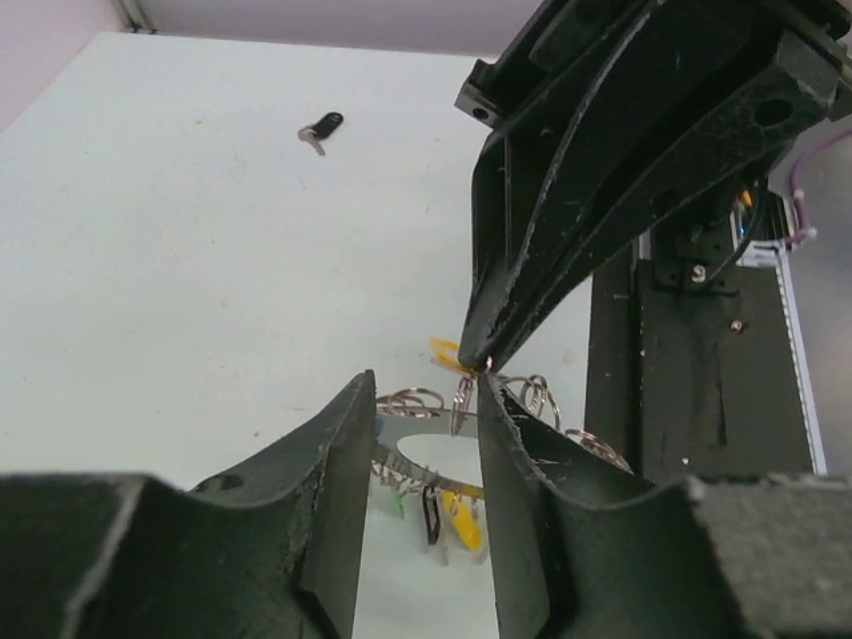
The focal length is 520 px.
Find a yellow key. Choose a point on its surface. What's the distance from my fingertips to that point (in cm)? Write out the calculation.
Where the fingertips would meet: pixel (424, 385), depth ≈ 14.9 cm
Yellow key: pixel (462, 519), depth ≈ 35.9 cm
Ahead = object depth - fingertip depth = 35.9 - 14.9 = 21.0 cm
Right of the fingertips ≈ 2.4 cm
Down from the fingertips ≈ 11.8 cm
Distance = √(ahead² + right² + down²) = √(21.0² + 2.4² + 11.8²) = 24.2 cm
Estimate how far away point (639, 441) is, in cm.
39.0
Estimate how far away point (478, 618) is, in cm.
33.4
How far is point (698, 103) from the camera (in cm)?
13.2
